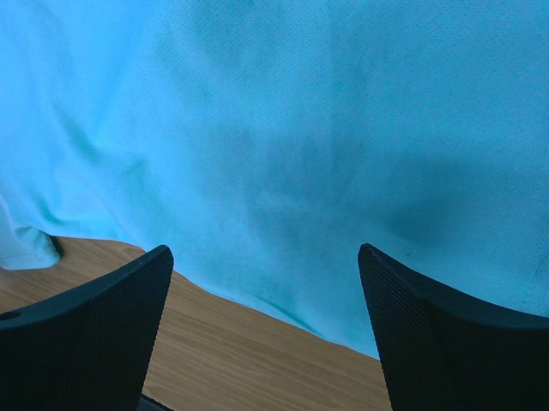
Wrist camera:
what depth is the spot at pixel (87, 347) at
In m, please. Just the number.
0.083

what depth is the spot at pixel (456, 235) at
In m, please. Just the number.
0.156

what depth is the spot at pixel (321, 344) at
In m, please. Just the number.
0.219

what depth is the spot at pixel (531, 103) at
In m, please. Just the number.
0.125

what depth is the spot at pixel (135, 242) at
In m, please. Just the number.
0.240

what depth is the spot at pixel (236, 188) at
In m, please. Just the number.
0.193

